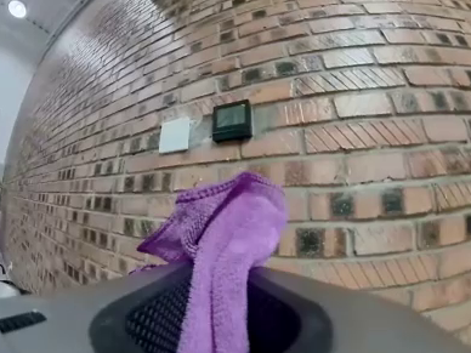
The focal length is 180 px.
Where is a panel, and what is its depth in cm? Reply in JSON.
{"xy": [233, 121], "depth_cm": 38.8}
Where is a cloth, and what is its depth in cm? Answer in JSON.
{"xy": [219, 275], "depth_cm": 8.6}
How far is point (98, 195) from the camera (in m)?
0.589
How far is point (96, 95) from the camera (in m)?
0.780
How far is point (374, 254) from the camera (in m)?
0.230
